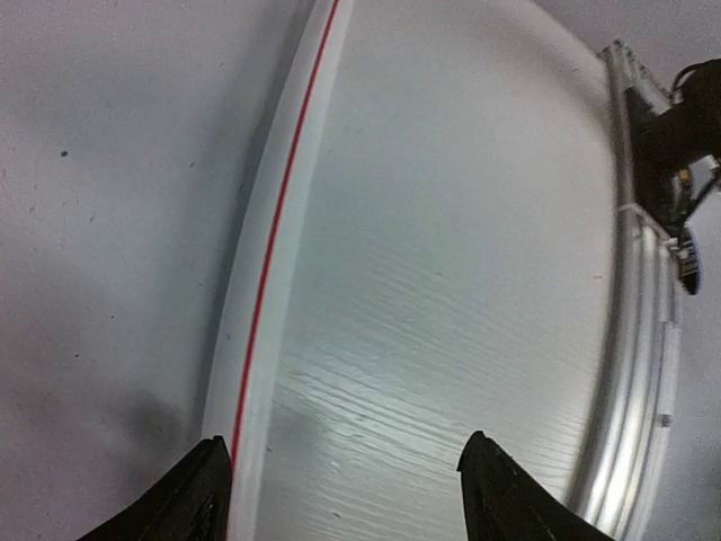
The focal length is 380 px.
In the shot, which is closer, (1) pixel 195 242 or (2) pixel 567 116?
(1) pixel 195 242

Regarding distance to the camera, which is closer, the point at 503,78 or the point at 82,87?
the point at 82,87

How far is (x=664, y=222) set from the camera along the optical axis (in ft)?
0.937

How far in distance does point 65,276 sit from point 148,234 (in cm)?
4.4

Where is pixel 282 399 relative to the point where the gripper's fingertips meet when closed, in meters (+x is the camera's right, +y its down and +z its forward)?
(-0.030, 0.007, 0.063)

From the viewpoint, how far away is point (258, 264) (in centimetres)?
17.1

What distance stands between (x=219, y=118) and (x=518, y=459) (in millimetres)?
251

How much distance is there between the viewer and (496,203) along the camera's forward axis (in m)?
0.230

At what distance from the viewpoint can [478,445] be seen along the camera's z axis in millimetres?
86

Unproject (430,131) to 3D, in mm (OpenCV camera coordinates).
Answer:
(51, -83, 230)

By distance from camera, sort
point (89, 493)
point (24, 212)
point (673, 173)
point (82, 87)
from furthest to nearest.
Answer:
point (673, 173)
point (82, 87)
point (24, 212)
point (89, 493)

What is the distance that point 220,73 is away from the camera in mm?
193

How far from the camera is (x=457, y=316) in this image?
19.6cm

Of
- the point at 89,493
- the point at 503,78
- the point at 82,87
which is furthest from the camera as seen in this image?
the point at 503,78

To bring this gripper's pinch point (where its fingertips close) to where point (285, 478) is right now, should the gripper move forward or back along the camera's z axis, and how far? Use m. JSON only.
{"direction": "forward", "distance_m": 0.053}

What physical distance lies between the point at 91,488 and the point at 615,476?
31.7cm

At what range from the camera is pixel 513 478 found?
6.8cm

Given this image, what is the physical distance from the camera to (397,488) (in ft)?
0.528

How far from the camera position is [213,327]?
15.6 cm

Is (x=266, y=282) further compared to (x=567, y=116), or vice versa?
(x=567, y=116)

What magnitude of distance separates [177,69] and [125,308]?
0.448 ft

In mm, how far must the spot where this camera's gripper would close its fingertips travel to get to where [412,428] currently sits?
88

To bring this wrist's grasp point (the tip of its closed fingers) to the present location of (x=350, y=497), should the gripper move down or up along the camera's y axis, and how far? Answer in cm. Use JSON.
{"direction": "down", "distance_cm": 5.5}

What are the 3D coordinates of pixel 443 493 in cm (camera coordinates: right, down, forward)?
(4.7, 11.6, 16.7)

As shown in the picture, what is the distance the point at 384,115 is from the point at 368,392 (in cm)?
15.8

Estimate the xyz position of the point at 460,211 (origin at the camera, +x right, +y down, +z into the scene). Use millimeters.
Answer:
(64, -30, 217)

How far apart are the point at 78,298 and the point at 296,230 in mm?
107
